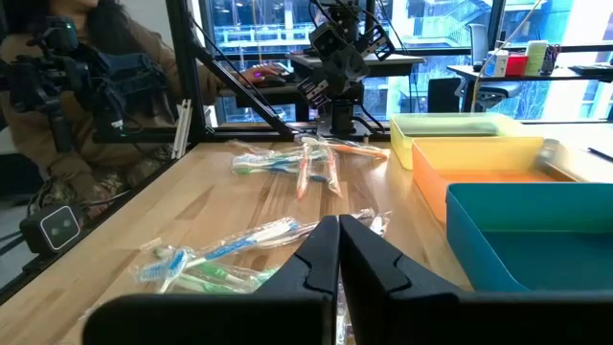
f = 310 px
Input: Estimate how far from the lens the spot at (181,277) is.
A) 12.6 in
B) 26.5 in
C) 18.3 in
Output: A
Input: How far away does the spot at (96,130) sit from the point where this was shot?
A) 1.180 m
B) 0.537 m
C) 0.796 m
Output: C
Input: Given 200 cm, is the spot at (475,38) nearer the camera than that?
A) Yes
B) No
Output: B
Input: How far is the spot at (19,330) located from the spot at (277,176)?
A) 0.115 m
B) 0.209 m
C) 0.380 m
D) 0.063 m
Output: C
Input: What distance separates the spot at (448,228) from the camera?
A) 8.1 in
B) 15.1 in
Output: B
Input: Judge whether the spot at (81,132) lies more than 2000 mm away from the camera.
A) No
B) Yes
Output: A
